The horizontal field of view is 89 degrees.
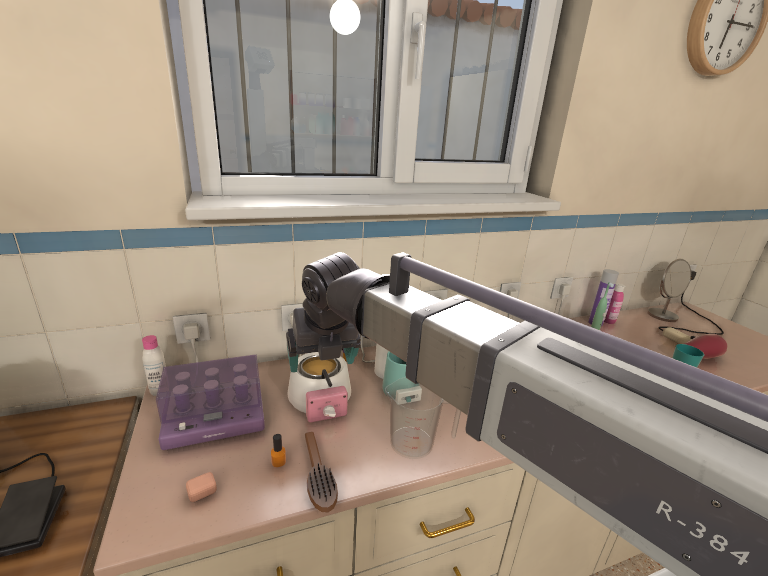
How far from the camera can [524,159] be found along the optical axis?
51.33 inches

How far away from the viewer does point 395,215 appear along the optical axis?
115.6 cm

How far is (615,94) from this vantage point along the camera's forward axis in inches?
49.32

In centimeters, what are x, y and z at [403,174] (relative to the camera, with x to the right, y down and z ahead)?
(5.8, -34.0, 118.1)

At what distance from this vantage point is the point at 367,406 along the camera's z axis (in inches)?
40.65

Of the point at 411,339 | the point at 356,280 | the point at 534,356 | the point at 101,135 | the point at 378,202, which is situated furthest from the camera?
the point at 378,202

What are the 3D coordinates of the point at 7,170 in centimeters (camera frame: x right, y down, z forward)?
(-78.1, -24.4, 81.7)

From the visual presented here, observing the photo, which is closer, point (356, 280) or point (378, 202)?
point (356, 280)

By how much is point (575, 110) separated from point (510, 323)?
3.715 ft

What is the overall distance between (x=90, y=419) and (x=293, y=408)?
515 millimetres

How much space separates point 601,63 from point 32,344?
173.6 cm

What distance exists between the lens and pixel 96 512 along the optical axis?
77.7 cm

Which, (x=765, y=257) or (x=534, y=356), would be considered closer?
(x=534, y=356)

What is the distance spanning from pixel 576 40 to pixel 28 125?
1403 mm

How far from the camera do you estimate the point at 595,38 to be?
1154 millimetres

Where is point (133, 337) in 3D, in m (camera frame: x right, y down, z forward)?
(-0.658, 0.130, 1.035)

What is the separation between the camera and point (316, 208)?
1.007m

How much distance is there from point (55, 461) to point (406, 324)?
958 millimetres

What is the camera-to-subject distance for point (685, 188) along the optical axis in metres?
1.531

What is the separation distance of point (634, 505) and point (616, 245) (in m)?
1.493

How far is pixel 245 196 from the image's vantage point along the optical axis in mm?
1063

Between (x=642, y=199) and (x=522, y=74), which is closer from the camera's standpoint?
(x=522, y=74)

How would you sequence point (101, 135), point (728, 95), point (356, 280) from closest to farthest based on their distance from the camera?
point (356, 280) → point (101, 135) → point (728, 95)
